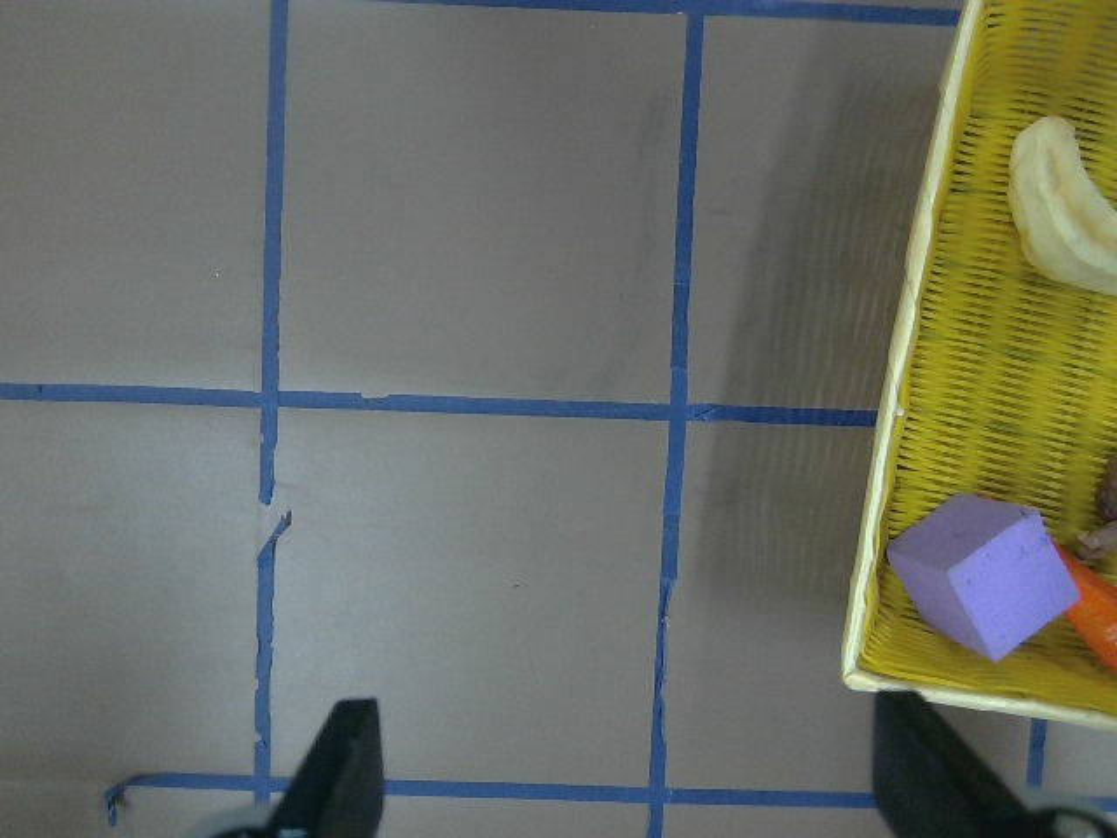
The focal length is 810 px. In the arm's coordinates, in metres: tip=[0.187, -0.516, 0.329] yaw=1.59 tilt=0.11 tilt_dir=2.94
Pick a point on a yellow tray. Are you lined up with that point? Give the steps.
Yellow tray: at (999, 402)
Spot straight below the gripper: (575, 517)
Error right in the image ≈ 0.254 m
Error up in the image ≈ 0.063 m
Image right, in the arm's axes = (cos(yaw), sin(yaw)) = (cos(1.59), sin(1.59)) = (-0.019, 1.000)
Image up, in the arm's axes = (-sin(yaw), cos(yaw)) = (-1.000, -0.019)
Move = error right × image right + error up × image up = 0.254 × (-0.019, 1.000) + 0.063 × (-1.000, -0.019) = (-0.068, 0.253) m
New position = tip + move = (0.187, -0.516) + (-0.068, 0.253) = (0.119, -0.263) m
Length of the move = √((-0.068)² + 0.253²) = 0.262 m
Lined up (within 0.02 m)? 0.262 ≥ 0.02, so no
